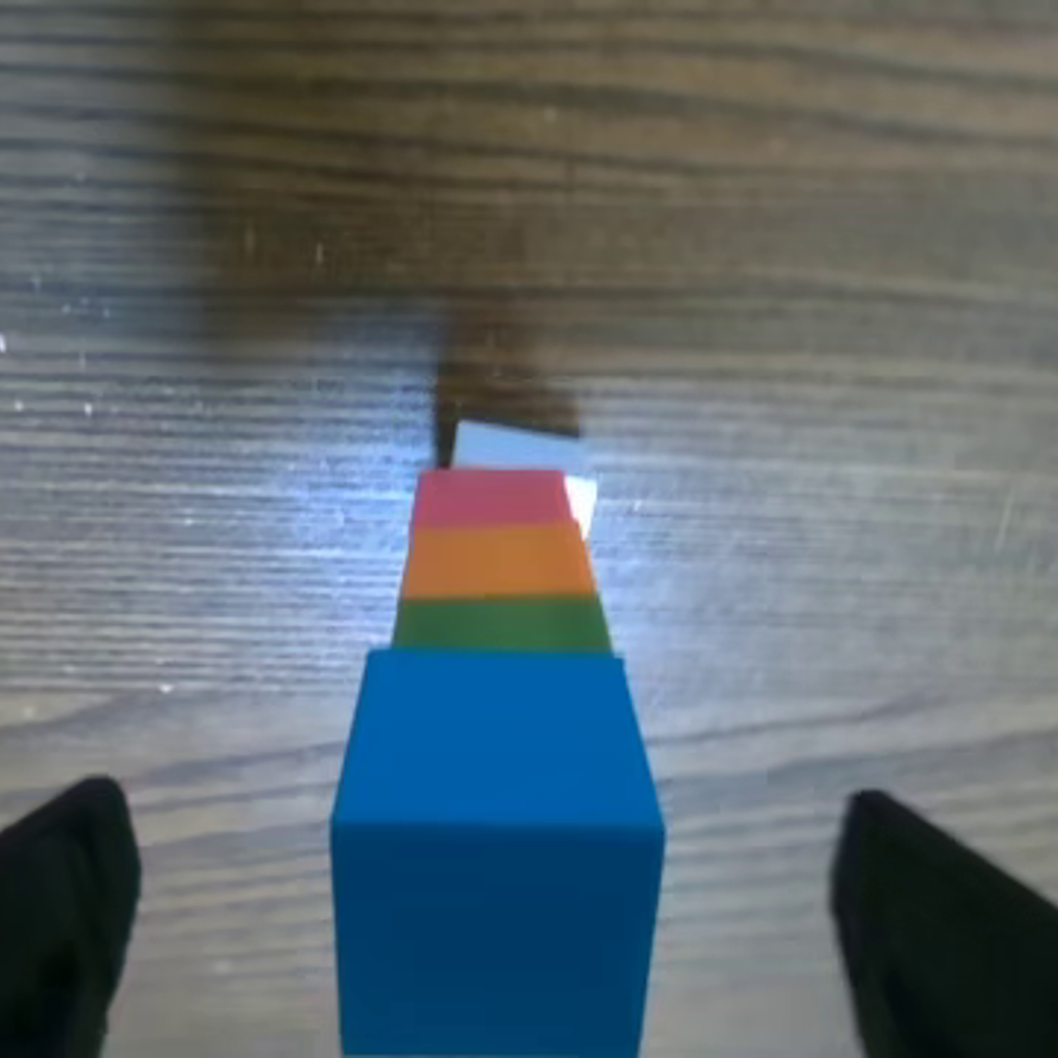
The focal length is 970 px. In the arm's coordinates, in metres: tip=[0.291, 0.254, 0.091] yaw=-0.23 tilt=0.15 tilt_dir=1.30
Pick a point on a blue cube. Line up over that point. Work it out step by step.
Blue cube: pixel (495, 836)
Where the gripper would land: (483, 834)
Error right in the image ≈ 0.001 m
Error up in the image ≈ 0.008 m
Image right, in the arm's axes = (cos(yaw), sin(yaw)) = (cos(-0.23), sin(-0.23)) = (0.974, -0.228)
Image up, in the arm's axes = (-sin(yaw), cos(yaw)) = (0.228, 0.974)
Move = error right × image right + error up × image up = 0.001 × (0.974, -0.228) + 0.008 × (0.228, 0.974) = (0.003, 0.008) m
Goal = tip + move = (0.291, 0.254) + (0.003, 0.008) = (0.294, 0.262) m
Length of the move = √(0.003² + 0.008²) = 0.009 m
Lined up to begin with (within 0.02 m)? 0.009 < 0.02, so yes
